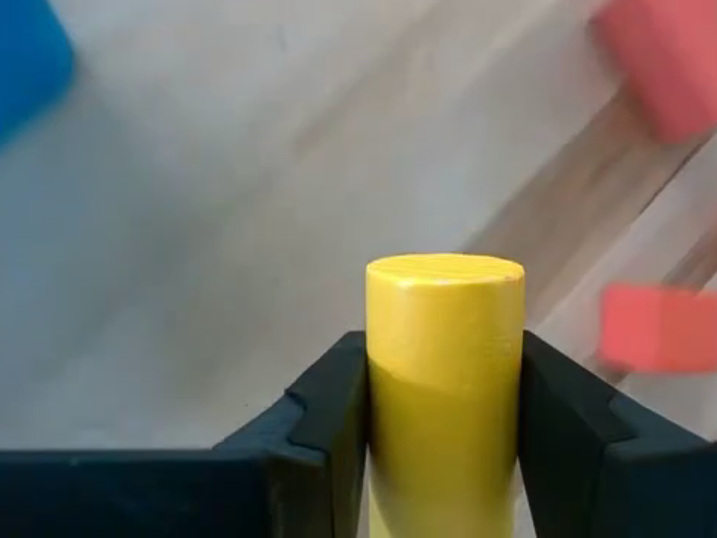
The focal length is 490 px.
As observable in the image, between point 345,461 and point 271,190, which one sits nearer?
point 345,461

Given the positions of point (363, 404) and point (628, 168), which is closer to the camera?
point (363, 404)

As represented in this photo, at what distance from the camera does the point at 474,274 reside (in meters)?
0.083

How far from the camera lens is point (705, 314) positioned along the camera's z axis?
164 mm

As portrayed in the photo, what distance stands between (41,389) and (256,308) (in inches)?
2.82

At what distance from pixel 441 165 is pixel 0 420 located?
170 millimetres

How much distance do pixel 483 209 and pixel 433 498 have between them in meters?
0.123

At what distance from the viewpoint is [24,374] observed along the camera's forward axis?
6.34 inches

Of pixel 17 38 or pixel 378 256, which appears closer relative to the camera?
pixel 17 38

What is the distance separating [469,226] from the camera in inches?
7.18

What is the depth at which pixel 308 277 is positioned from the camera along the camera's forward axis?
17.4 centimetres

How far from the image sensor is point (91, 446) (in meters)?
0.164

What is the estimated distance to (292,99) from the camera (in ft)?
0.568

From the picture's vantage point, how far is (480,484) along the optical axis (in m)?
0.084

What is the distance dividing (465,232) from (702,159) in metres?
0.115

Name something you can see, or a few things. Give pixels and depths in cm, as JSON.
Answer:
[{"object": "yellow cylinder", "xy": [444, 359], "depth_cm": 8.0}]

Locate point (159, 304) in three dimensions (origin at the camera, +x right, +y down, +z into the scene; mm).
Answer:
(-66, 12, 167)

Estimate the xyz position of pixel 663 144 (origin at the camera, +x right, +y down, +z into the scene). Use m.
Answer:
(0.129, -0.053, 0.195)
